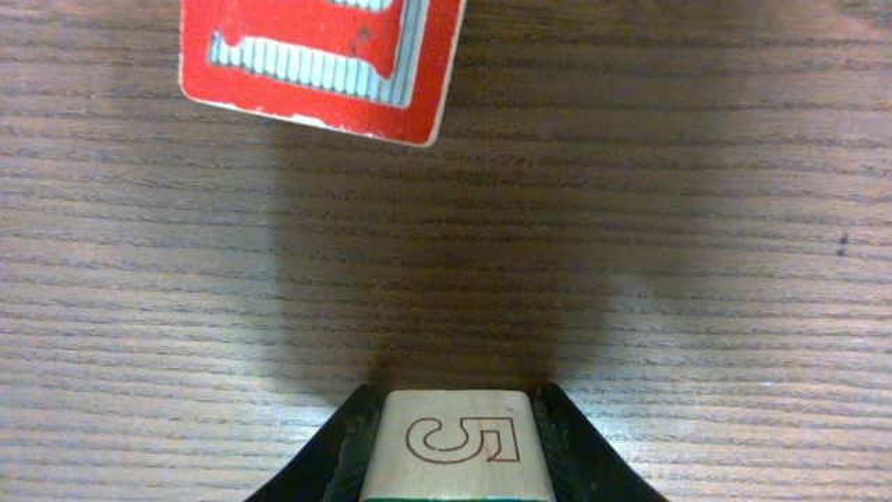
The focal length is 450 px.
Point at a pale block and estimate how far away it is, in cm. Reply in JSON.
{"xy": [456, 452], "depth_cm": 7.4}
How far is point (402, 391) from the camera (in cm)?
9.4
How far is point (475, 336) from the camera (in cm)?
9.1
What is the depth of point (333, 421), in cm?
7.8
